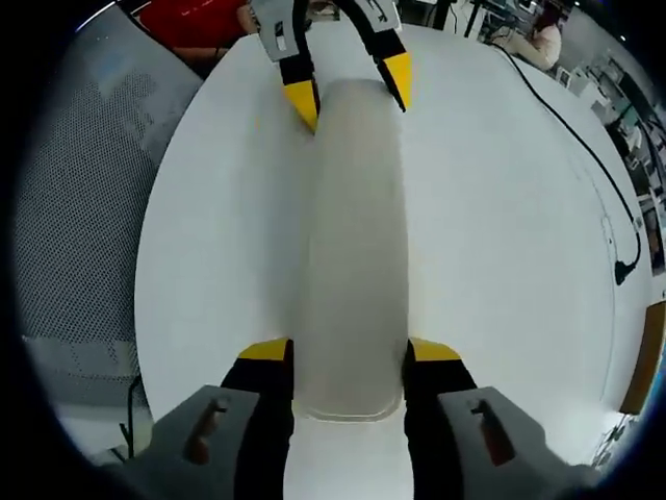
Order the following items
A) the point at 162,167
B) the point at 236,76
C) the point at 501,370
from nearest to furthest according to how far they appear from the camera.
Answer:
the point at 501,370 < the point at 162,167 < the point at 236,76

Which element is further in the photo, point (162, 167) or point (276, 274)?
point (162, 167)

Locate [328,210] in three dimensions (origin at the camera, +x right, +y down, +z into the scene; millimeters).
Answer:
(-7, -17, 107)

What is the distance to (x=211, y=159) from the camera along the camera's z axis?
165 mm

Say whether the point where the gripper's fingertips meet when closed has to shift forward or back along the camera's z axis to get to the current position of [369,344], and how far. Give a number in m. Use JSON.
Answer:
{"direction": "back", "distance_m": 0.037}

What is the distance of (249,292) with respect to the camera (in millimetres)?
132

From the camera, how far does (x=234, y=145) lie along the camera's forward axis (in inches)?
6.60

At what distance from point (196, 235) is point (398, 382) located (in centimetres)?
16.8

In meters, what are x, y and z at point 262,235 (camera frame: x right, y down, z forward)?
(-0.054, -0.006, 0.142)

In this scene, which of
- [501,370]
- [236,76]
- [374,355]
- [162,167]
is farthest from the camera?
[236,76]

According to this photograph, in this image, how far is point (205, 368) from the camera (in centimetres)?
11.7

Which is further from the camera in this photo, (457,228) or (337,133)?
(457,228)

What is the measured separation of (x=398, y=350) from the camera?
90mm

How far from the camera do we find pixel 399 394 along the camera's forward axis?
0.084 m

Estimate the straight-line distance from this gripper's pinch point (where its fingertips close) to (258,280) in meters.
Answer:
0.074

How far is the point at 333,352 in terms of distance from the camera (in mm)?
91

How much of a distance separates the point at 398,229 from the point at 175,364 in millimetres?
189

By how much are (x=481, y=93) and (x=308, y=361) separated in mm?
334

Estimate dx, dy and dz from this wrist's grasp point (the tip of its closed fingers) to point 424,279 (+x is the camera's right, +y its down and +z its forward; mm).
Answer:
(40, -33, 5)

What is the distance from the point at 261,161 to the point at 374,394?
0.174 meters

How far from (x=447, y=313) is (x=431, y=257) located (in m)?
0.038

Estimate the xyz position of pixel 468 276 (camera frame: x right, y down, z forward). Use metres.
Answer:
(0.086, 0.022, 0.132)

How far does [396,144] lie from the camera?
12.2 centimetres

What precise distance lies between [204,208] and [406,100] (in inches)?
7.16

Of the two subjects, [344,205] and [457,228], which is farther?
[457,228]

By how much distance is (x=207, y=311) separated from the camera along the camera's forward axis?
128mm

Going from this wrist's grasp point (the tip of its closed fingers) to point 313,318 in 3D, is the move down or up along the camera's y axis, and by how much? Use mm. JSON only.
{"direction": "up", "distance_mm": 22}
